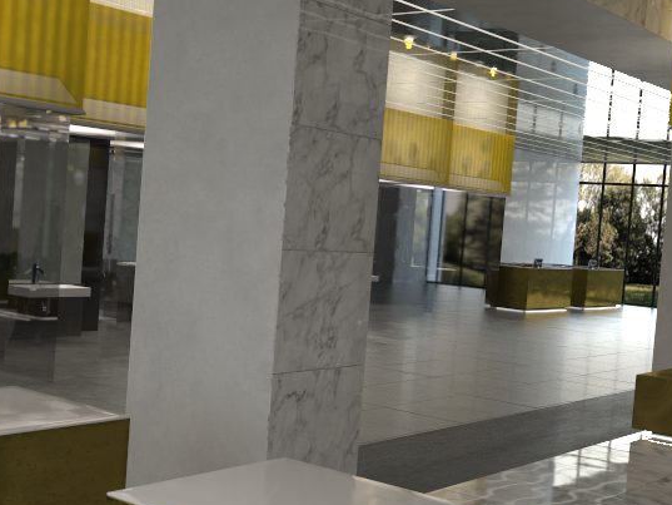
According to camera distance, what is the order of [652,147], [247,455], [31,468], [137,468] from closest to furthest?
[31,468] → [247,455] → [137,468] → [652,147]

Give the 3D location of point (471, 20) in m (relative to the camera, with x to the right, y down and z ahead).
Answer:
(2.06, -3.63, 17.40)

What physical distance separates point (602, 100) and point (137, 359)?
1960 cm

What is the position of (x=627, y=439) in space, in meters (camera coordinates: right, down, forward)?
(3.79, 2.49, 15.15)

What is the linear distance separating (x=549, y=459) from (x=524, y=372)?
8.09 m

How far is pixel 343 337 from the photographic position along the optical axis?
9.42 metres

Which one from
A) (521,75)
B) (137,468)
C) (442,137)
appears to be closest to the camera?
(137,468)

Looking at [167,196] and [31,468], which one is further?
[167,196]

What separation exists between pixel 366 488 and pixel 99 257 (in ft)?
53.3

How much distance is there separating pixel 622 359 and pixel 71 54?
1561 centimetres

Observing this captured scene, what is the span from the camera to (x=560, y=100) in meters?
27.2

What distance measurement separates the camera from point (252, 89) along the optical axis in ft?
28.8

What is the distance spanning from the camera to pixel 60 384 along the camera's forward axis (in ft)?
48.8

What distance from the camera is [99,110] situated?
17.2 metres

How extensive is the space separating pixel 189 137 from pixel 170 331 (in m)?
1.69

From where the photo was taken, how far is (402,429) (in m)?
14.2

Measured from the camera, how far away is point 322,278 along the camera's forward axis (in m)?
9.07

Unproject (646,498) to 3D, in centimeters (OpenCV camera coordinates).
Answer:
(312, 254, 1176)

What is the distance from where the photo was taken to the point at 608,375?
22102mm

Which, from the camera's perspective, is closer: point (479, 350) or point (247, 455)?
point (247, 455)

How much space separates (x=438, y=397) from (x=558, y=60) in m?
7.47

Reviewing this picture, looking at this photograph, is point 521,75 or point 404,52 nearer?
point 404,52

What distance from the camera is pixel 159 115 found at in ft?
30.6
